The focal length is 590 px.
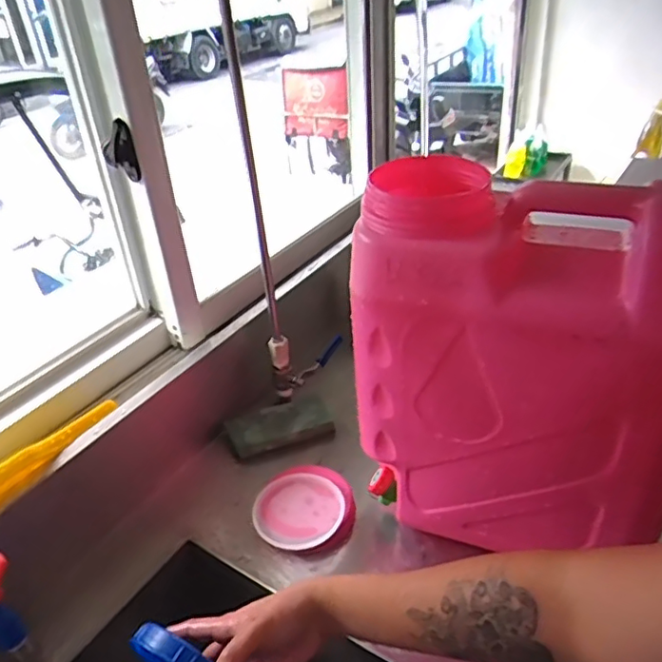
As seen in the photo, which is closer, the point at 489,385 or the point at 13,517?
the point at 489,385

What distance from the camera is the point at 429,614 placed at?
0.47 metres

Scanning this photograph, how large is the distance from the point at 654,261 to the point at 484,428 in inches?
8.08

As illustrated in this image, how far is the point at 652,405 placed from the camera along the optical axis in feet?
1.59

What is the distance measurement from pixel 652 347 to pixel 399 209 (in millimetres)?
229

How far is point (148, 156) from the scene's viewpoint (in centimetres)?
69.7

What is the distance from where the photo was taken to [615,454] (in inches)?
20.37

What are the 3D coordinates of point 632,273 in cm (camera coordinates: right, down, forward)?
(24.0, -4.6, 46.9)

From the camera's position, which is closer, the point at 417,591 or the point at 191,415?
the point at 417,591

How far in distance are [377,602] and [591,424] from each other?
23.6 centimetres

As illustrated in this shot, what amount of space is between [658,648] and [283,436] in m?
0.56

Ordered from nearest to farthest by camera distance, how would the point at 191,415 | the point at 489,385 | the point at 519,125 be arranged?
1. the point at 489,385
2. the point at 191,415
3. the point at 519,125

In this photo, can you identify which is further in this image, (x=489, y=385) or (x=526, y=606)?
(x=489, y=385)

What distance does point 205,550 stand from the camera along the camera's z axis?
2.338 feet

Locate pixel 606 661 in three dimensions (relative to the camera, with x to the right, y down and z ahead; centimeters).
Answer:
(17.7, 21.2, 37.7)

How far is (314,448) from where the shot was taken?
0.83m

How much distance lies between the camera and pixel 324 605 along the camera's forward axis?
51.1 centimetres

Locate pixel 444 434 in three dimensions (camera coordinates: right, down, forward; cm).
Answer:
(11.2, 10.1, 57.8)

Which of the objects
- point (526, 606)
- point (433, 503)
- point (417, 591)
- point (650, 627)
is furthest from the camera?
point (433, 503)

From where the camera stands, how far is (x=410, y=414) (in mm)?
585

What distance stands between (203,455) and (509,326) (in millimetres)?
517

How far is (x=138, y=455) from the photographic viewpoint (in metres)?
0.92

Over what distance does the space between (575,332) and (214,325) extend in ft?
1.71
